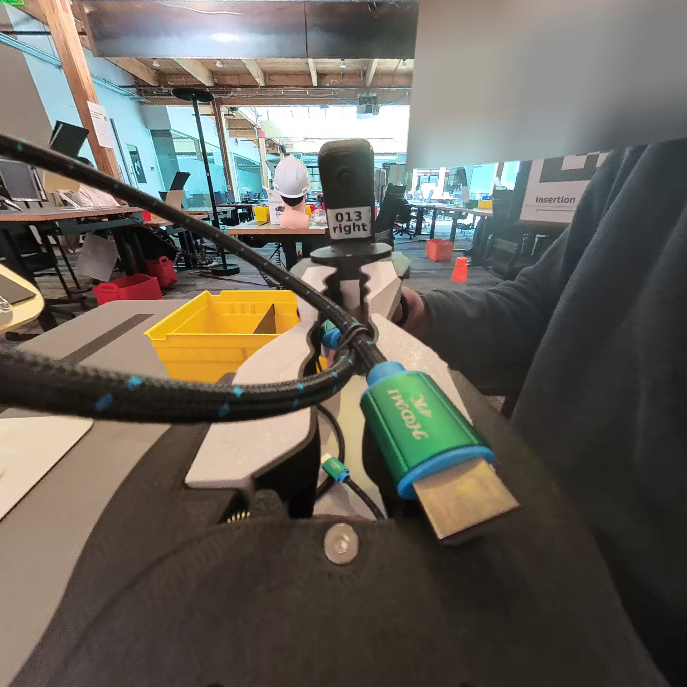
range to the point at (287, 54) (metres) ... 3.36
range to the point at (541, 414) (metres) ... 0.25
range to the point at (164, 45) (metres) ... 3.31
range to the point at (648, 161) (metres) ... 0.21
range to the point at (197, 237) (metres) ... 4.27
